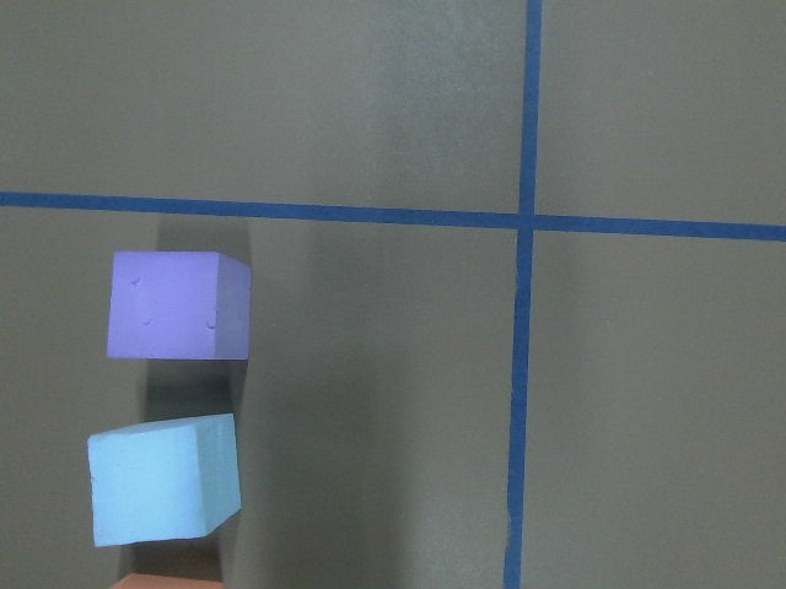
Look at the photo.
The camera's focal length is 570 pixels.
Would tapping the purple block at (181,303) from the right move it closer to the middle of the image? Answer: No.
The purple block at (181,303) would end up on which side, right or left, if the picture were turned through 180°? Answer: Right.
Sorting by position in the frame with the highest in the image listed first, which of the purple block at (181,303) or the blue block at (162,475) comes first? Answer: The purple block.
